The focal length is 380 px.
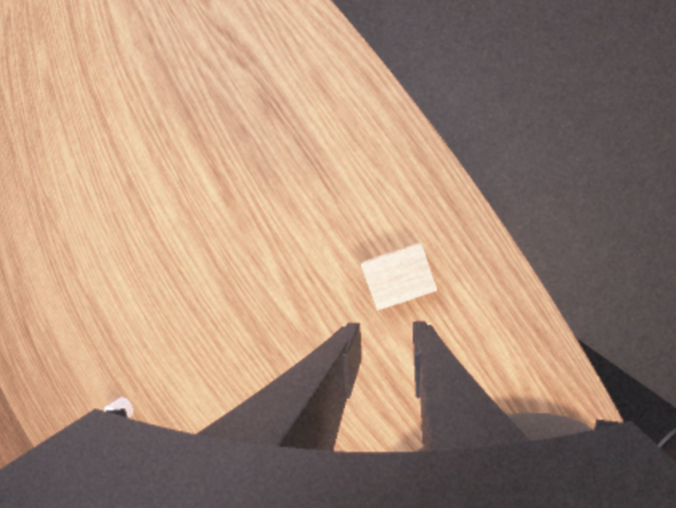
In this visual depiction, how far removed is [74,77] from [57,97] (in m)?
0.039

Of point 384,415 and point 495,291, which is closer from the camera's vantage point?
point 495,291

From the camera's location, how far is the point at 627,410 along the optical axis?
1.095 feet

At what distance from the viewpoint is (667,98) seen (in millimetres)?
907

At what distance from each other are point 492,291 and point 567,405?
143 millimetres

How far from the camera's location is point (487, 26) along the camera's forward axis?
1024mm

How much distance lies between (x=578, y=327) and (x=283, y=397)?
4.206ft

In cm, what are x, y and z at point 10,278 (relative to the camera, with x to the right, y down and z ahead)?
(-49.0, 4.8, 41.2)

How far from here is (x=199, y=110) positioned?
329mm

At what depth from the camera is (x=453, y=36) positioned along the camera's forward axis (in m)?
1.050

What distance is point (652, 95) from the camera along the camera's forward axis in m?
0.920

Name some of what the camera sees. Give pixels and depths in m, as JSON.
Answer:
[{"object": "block", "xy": [399, 275], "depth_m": 0.284}, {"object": "cylinder", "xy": [121, 404], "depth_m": 0.365}]

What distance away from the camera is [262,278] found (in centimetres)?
33.0

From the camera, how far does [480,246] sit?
0.292 m

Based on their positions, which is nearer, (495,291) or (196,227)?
(495,291)

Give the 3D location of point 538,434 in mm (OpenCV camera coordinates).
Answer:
(177, 172, 284)

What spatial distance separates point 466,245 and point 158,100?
333mm
